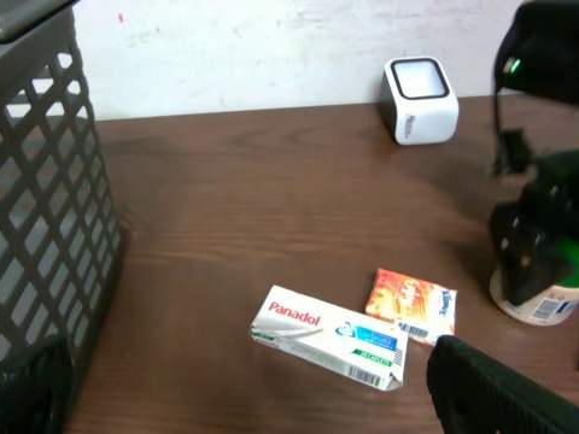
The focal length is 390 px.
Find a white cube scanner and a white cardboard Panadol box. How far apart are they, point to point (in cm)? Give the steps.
White cube scanner: pixel (419, 101), depth ≈ 53.5 cm
White cardboard Panadol box: pixel (338, 338), depth ≈ 33.2 cm
Offset in the image plane ≈ 30.5 cm
Depth offset = 53.5 - 33.2 = 20.3 cm
Straight-line distance = √(offset in the image plane² + depth offset²) = √(30.5² + 20.3²) = 36.6 cm
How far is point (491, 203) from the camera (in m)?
0.47
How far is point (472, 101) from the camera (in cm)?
64.8
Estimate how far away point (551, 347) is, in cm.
33.9
